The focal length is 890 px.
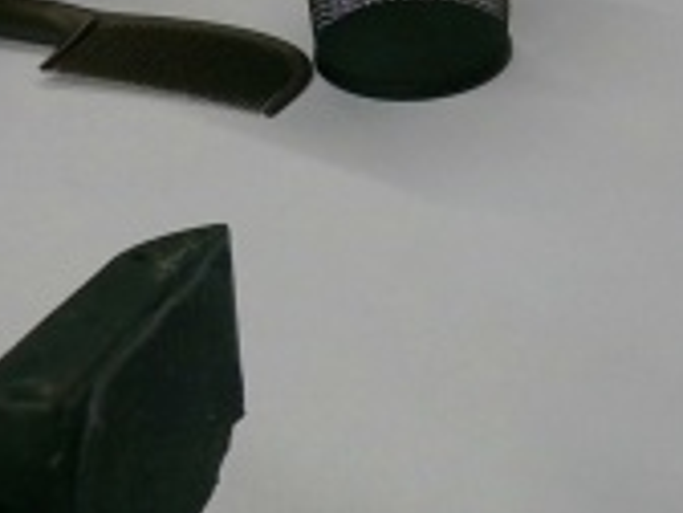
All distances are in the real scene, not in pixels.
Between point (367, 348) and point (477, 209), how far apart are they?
6.8 cm

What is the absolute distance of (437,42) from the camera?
329mm

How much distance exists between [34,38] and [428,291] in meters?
0.241

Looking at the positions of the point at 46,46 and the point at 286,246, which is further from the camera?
the point at 46,46

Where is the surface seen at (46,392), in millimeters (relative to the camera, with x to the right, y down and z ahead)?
(-20, 10, 67)

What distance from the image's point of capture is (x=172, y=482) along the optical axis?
83 mm

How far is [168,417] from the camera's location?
0.081 metres

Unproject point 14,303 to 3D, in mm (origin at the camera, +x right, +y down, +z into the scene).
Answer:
(-93, 13, 277)

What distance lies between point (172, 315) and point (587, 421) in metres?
0.157

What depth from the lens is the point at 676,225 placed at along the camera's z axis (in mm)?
266

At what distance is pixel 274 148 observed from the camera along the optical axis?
32.6cm

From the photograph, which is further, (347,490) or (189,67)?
(189,67)

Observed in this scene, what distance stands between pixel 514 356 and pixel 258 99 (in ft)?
0.541

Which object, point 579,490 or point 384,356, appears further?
point 384,356

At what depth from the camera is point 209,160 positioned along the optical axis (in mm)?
325

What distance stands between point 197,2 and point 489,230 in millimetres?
224

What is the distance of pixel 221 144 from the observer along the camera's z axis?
1.089 ft

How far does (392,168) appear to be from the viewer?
0.308 metres

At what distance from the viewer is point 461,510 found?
201 mm

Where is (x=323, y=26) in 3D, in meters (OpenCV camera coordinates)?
(-0.006, -0.089, 0.344)

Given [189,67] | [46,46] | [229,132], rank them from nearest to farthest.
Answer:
[229,132]
[189,67]
[46,46]

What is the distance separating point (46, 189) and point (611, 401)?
0.675ft

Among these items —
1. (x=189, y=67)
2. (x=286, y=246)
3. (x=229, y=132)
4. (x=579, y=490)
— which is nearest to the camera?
(x=579, y=490)
